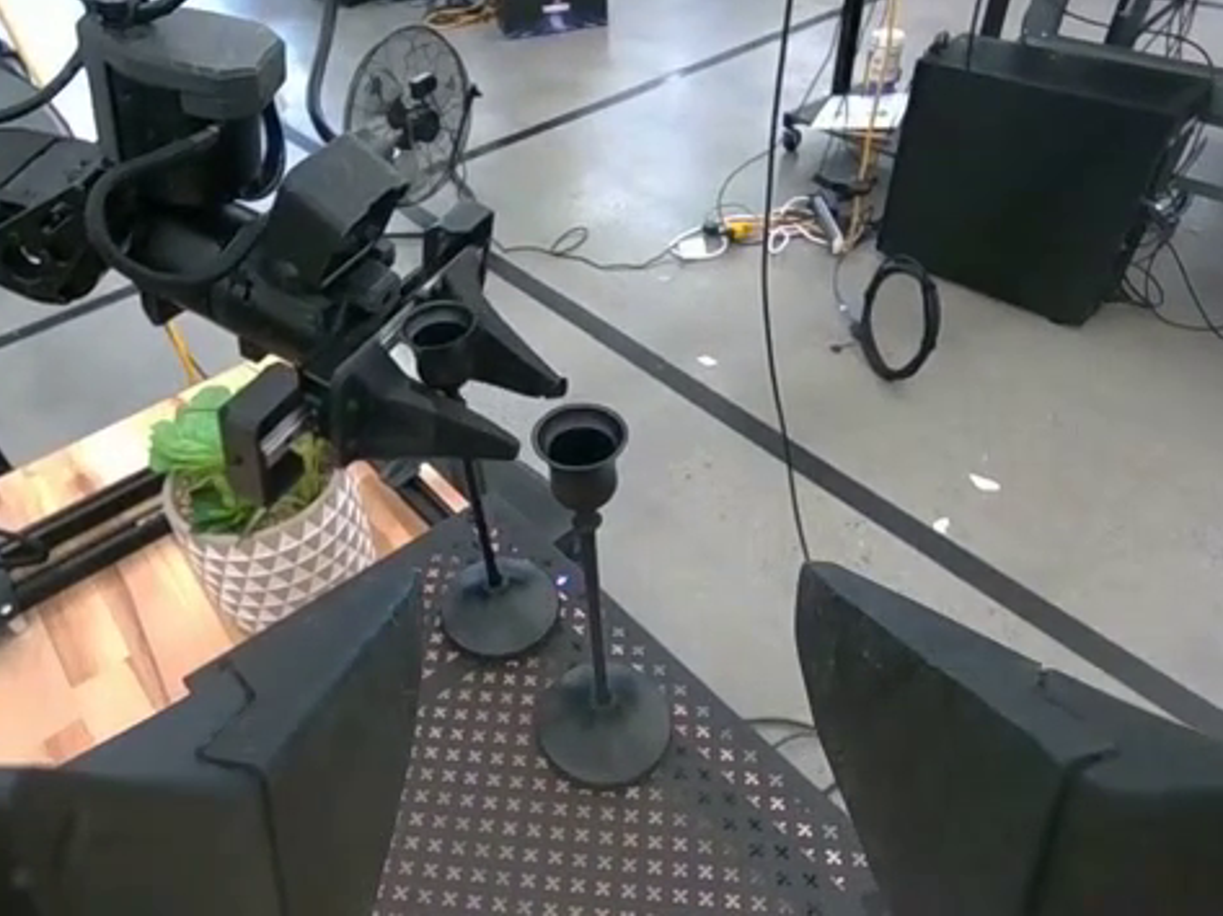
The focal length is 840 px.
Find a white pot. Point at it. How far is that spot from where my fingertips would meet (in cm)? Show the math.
Where the fingertips would meet: pixel (620, 598), depth ~ 10.9 cm
White pot: pixel (272, 567), depth ~ 57.8 cm
Forward = object depth - fingertip depth = 57.8 - 10.9 = 46.9 cm
Right of the fingertips ~ -19.4 cm
Down from the fingertips ~ 5.9 cm
Distance = sqrt(forward**2 + right**2 + down**2) = sqrt(46.9**2 + (-19.4)**2 + 5.9**2) = 51.1 cm
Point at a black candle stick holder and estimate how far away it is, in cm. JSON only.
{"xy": [606, 712], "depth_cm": 42.2}
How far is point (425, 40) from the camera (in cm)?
267.7
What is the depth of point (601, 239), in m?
2.728
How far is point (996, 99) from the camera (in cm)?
208.6
